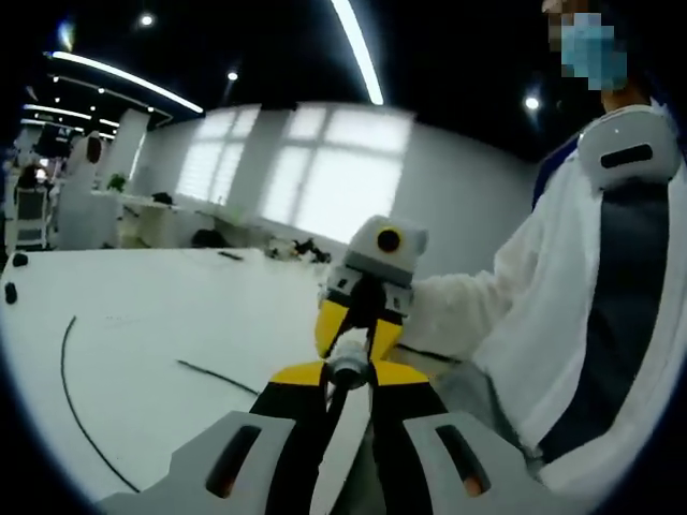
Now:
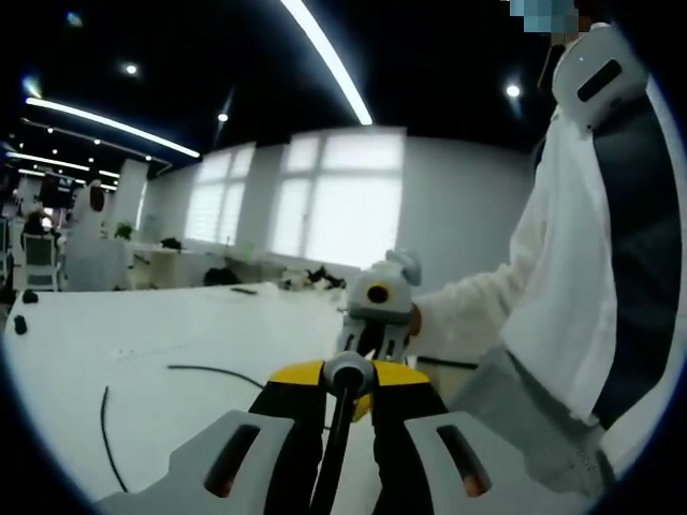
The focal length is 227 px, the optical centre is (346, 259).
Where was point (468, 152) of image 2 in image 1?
[474, 150]
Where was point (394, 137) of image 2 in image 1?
[402, 121]
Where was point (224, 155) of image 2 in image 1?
[228, 113]
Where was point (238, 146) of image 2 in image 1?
[243, 106]
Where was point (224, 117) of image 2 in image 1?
[234, 76]
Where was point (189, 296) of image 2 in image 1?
[176, 258]
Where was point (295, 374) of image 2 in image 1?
on the gripper
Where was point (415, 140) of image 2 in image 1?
[423, 127]
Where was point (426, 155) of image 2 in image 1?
[431, 144]
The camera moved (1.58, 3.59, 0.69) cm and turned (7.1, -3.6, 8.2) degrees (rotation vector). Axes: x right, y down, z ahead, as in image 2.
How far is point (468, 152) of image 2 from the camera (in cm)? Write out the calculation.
Same point in image 1: (474, 150)
Lens distortion: too large to triangulate
Depth ≈ 212.7 cm
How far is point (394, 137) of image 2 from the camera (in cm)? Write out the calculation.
Same point in image 1: (402, 121)
Lens distortion: too large to triangulate
Depth ≈ 241.9 cm
